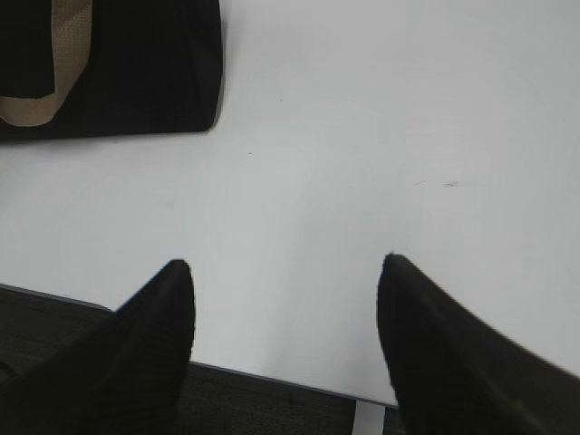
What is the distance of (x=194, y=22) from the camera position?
1.152 ft

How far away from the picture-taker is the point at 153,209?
14.32 inches

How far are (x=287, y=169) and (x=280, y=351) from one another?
0.149 m

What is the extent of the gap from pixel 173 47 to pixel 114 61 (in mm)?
51

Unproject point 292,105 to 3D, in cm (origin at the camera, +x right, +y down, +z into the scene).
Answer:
(0.0, -8.8, 41.1)

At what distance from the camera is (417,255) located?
0.340 m

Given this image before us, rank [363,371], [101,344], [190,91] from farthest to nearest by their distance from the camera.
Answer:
[190,91], [363,371], [101,344]

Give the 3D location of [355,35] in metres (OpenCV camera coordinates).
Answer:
(0.064, -0.167, 0.451)

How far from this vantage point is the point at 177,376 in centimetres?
10.3

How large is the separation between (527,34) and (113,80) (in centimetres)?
39.7

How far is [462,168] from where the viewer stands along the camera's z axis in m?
0.376

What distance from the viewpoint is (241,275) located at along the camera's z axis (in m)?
0.336

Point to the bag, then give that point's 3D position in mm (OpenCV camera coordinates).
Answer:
[135,72], at (-126, -104, 361)

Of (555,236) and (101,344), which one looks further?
(555,236)

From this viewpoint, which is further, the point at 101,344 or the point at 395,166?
the point at 395,166

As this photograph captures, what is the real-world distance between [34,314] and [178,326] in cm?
125.1

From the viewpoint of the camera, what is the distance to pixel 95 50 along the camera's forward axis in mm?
347

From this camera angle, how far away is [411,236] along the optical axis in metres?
0.348
